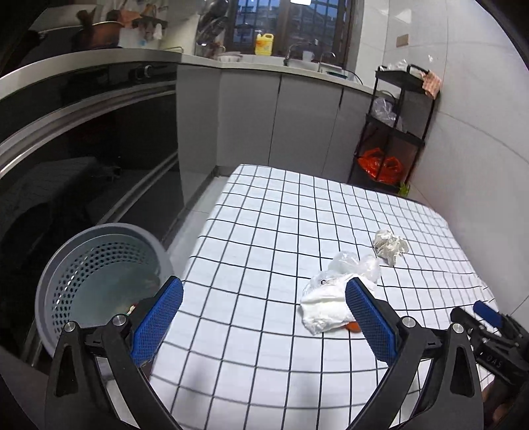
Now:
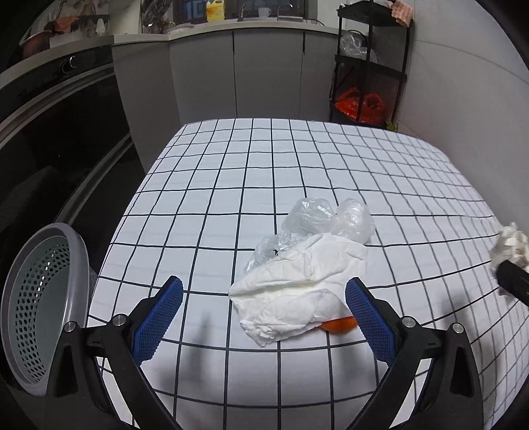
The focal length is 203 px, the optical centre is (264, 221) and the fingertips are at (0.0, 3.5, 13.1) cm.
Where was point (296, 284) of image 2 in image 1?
[339, 299]
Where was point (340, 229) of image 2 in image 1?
[362, 272]
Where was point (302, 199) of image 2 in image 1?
[343, 252]
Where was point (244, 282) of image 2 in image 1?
[310, 295]
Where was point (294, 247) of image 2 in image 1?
[337, 279]
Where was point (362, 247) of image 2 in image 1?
[373, 284]
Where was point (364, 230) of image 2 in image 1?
[375, 274]
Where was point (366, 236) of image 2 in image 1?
[375, 278]
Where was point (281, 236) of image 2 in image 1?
[328, 272]
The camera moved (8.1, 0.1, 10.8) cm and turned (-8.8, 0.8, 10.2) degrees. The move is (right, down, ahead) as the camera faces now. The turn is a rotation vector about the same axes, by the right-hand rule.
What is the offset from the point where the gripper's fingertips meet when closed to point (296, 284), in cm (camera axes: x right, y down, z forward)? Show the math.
Same point in image 1: (339, 299)
Lens distortion: too large to triangulate
Estimated depth ~ 13.3 cm
Right of the camera ~ 2.2 cm
Down from the camera ~ 4.3 cm
From the fingertips = (right, down, depth) - fingertips = (2.2, 4.3, 13.3) - (0.0, 3.5, 13.1) = (2.2, 0.8, 0.2) cm
If I closed now, would that point be between the fingertips? maybe
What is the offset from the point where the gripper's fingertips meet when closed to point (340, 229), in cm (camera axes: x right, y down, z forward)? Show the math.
Same point in image 1: (362, 272)
Lens distortion: too large to triangulate
Estimated depth ~ 16.8 cm
Right of the camera ~ 6.5 cm
Down from the camera ~ 0.7 cm
From the fingertips = (right, down, depth) - fingertips = (6.5, 0.7, 16.8) - (0.0, 3.5, 13.1) = (6.5, -2.8, 3.7) cm
If I closed now, would that point be between the fingertips? no
